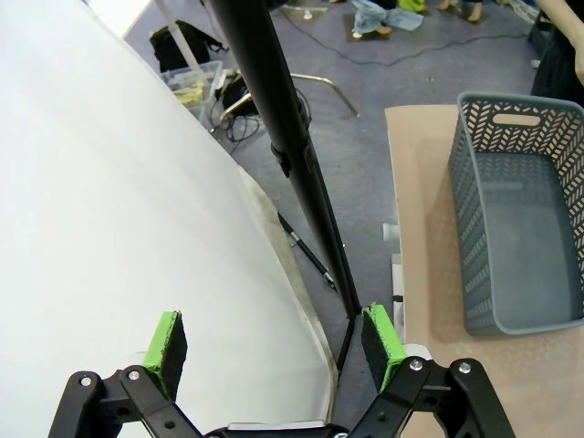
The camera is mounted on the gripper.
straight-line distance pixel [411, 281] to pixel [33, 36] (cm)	73
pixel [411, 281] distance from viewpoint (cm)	42
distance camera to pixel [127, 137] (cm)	58
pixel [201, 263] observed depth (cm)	63
